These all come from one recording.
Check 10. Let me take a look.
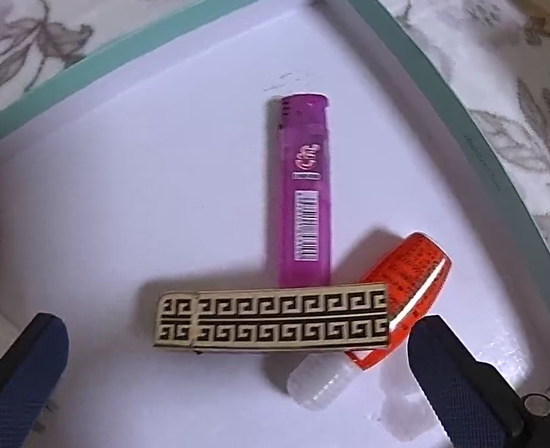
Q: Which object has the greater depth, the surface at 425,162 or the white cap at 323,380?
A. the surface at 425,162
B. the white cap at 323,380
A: A
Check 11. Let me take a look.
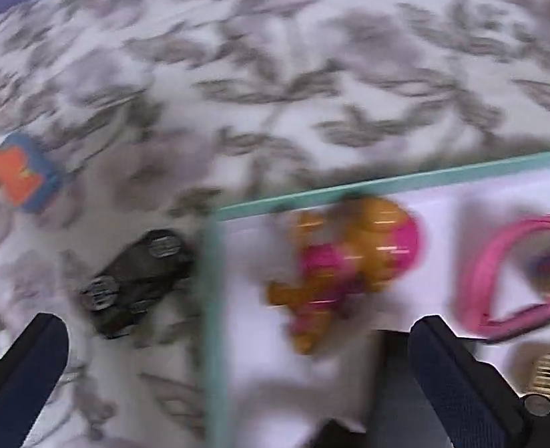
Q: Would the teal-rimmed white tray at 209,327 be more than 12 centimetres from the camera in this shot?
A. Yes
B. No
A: A
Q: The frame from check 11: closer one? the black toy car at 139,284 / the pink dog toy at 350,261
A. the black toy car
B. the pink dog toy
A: B
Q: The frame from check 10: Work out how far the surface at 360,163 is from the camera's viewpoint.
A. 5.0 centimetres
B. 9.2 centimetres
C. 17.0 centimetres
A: C
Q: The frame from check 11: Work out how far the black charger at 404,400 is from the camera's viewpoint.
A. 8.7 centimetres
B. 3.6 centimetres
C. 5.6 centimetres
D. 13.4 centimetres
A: D
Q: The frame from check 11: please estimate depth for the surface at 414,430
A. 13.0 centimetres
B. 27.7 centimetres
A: A
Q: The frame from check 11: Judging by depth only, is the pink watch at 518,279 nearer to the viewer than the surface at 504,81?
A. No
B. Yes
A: B
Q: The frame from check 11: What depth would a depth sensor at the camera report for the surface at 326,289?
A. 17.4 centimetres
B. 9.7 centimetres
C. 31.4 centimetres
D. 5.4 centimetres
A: A
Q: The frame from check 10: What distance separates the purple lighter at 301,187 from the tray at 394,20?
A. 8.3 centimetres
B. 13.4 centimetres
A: A
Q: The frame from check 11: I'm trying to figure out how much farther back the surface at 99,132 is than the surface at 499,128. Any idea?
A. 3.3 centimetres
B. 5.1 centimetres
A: B
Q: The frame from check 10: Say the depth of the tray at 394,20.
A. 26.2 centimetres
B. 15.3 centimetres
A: B
